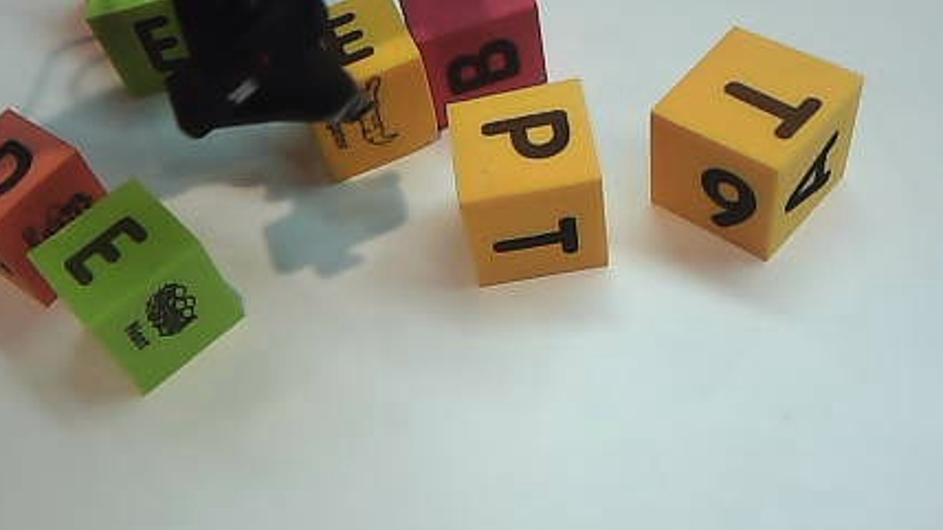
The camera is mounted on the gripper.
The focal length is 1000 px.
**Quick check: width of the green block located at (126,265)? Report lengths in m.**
To grasp the green block located at (126,265), the gripper must open about 0.069 m.

